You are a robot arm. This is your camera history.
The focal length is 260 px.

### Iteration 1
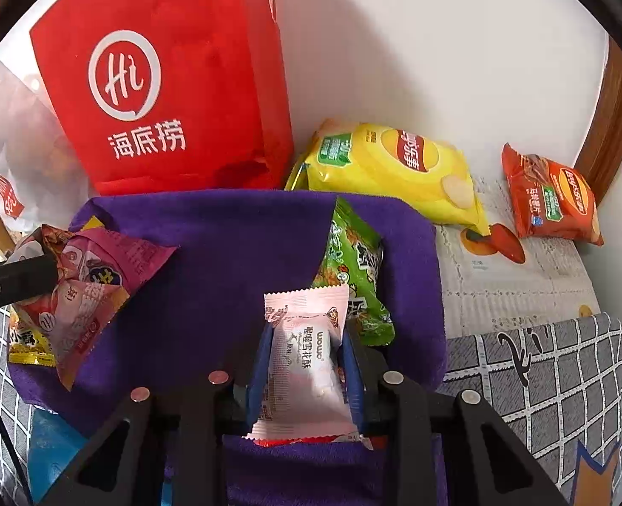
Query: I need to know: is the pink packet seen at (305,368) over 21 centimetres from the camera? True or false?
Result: false
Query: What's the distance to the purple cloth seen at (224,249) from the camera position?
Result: 20.5 centimetres

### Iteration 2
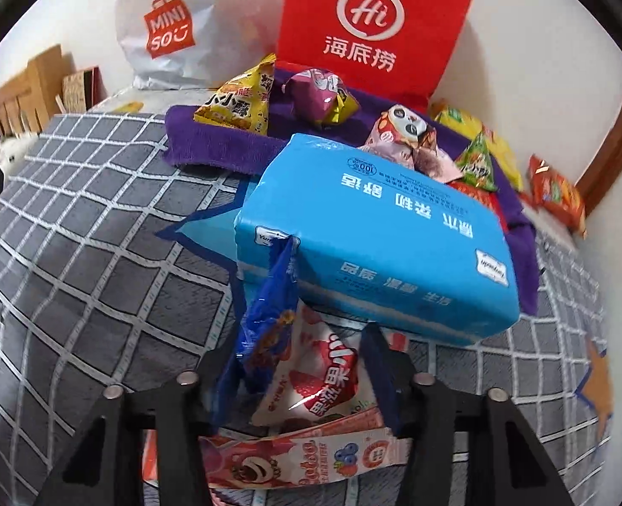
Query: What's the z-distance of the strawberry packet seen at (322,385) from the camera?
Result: 11.0 centimetres
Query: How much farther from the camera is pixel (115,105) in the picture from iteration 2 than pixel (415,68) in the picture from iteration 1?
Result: 5.1 centimetres
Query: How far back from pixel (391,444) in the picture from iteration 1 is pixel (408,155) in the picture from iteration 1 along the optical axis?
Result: 16.8 centimetres

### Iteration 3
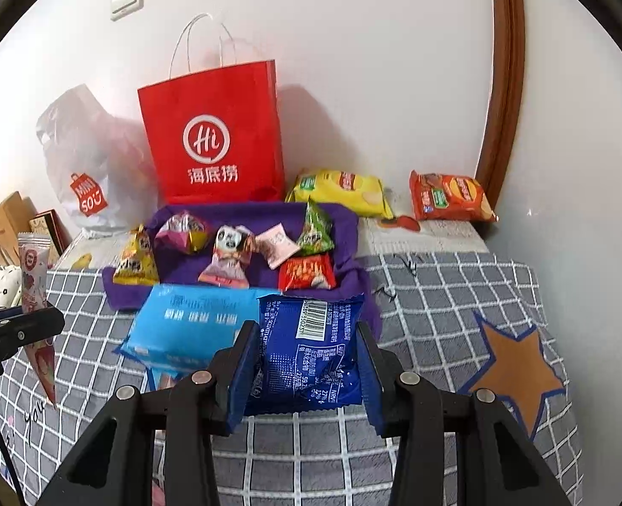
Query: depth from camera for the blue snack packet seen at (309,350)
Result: 10.0 centimetres

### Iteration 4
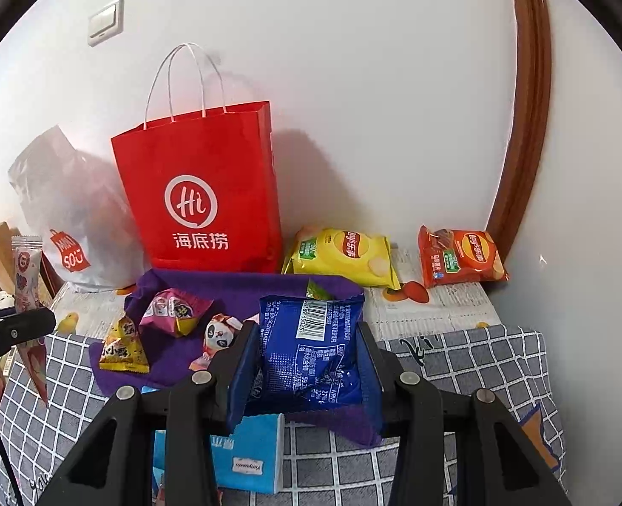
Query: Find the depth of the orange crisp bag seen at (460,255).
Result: 43.0 centimetres
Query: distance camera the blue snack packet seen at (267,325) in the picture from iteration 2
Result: 8.7 centimetres
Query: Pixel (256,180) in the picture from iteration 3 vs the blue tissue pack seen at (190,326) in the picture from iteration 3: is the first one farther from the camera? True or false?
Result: true
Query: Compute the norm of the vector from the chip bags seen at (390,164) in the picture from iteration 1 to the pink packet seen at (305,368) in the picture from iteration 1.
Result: 18.3 centimetres
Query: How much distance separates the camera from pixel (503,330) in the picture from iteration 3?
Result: 27.1 centimetres
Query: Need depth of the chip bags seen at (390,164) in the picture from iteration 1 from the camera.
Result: 21.4 centimetres
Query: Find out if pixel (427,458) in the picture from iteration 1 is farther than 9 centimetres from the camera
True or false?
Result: false
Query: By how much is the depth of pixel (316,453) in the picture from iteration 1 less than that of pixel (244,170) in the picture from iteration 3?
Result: 29.5 centimetres
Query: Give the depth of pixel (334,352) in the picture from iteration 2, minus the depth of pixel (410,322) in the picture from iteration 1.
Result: -2.2 centimetres
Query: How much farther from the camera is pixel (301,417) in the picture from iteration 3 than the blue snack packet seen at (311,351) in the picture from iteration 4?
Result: 11.0 centimetres
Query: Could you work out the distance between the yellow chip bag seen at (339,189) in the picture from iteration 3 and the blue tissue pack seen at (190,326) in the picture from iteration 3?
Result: 34.2 centimetres
